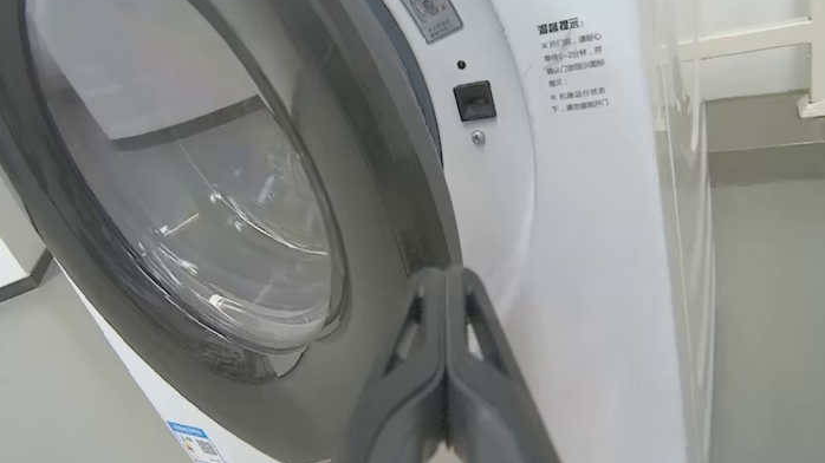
The length of the printed notice at (575,71) is about 4.8 cm.
The printed notice at (575,71) measures 3.2 cm across.
Seen from the camera, the printed notice at (575,71) lies at a depth of 30.2 cm.
